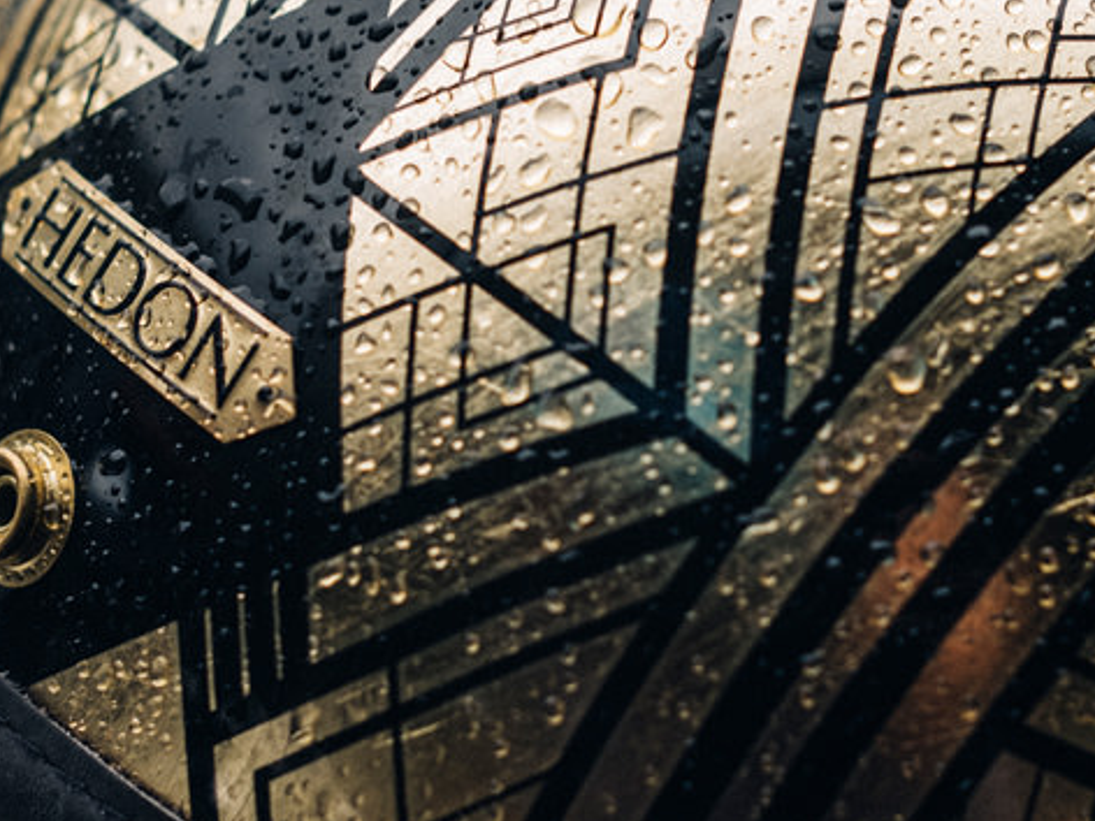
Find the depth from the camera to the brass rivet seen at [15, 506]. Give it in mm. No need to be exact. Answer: 214
